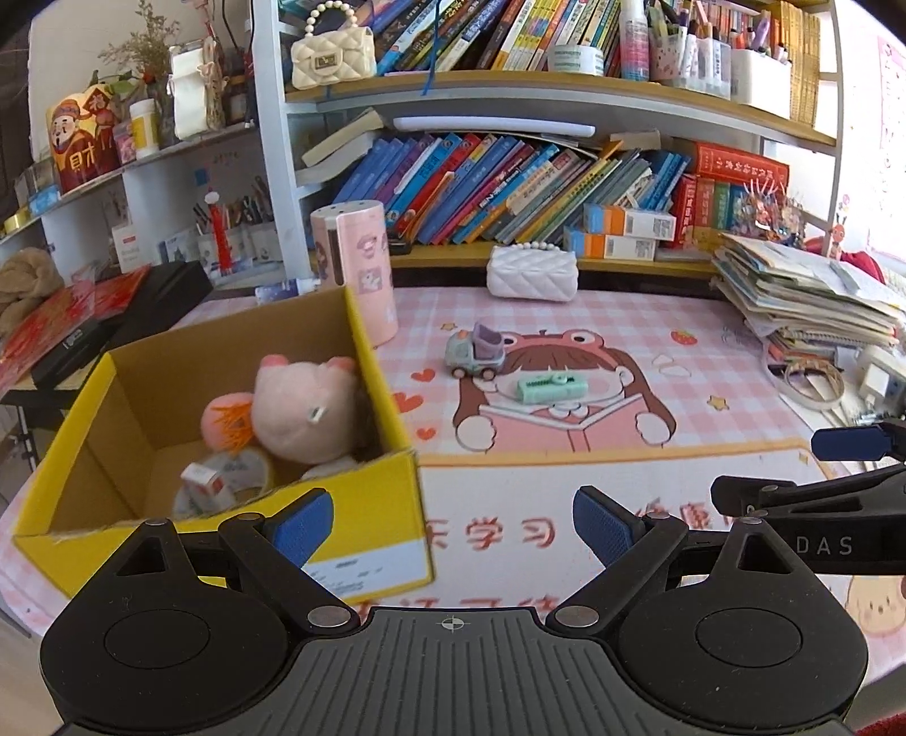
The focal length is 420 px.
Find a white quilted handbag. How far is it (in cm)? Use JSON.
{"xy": [520, 272], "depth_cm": 54.2}
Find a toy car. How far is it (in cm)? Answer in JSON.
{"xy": [473, 354], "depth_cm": 41.6}
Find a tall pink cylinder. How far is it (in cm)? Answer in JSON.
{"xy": [350, 234], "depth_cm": 40.6}
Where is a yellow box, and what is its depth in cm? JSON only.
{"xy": [114, 461], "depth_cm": 26.0}
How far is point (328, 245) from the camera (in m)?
0.41
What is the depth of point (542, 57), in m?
0.48
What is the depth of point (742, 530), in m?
0.08
